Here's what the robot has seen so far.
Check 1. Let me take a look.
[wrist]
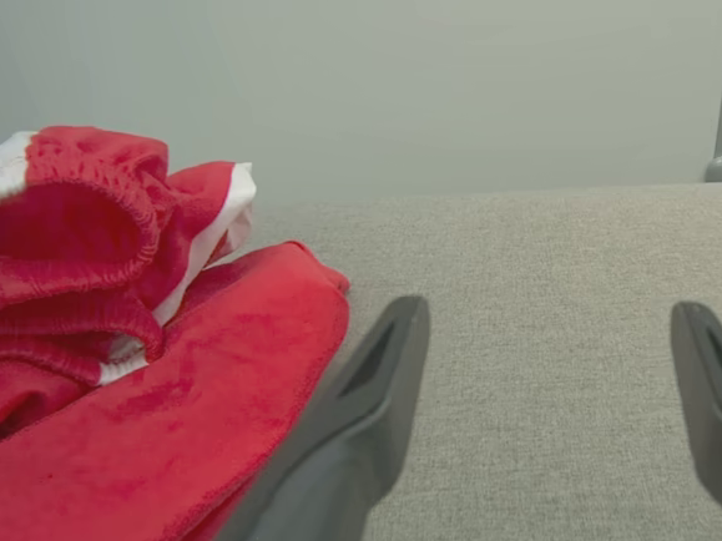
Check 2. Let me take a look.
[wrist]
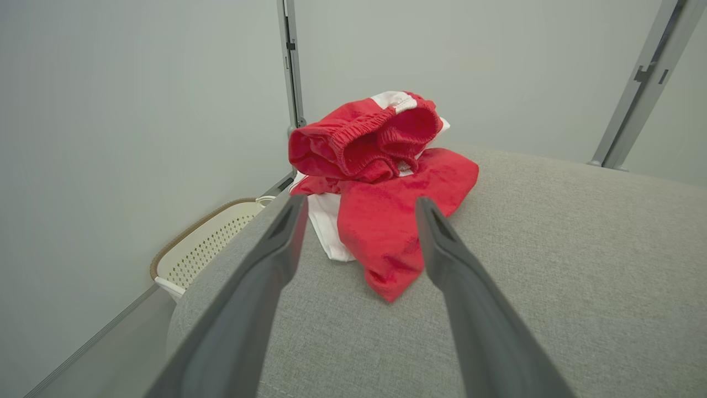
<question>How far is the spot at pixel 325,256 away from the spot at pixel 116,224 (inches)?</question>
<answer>18.0 inches</answer>
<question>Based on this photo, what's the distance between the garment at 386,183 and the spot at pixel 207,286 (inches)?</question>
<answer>8.3 inches</answer>
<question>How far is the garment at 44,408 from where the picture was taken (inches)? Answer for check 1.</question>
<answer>9.7 inches</answer>
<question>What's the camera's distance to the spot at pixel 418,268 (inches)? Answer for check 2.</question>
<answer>9.8 inches</answer>
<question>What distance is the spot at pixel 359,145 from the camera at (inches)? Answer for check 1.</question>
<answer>33.4 inches</answer>
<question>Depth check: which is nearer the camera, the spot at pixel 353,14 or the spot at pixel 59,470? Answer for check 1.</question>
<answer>the spot at pixel 59,470</answer>
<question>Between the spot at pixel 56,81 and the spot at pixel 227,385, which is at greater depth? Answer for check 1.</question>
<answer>the spot at pixel 56,81</answer>
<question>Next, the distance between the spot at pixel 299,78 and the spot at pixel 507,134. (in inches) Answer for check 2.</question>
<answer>28.3 inches</answer>
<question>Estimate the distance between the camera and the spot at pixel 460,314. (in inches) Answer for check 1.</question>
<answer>12.7 inches</answer>
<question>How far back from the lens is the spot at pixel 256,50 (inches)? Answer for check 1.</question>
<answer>32.0 inches</answer>
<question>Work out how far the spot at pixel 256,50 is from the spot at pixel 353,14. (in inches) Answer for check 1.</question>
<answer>5.2 inches</answer>
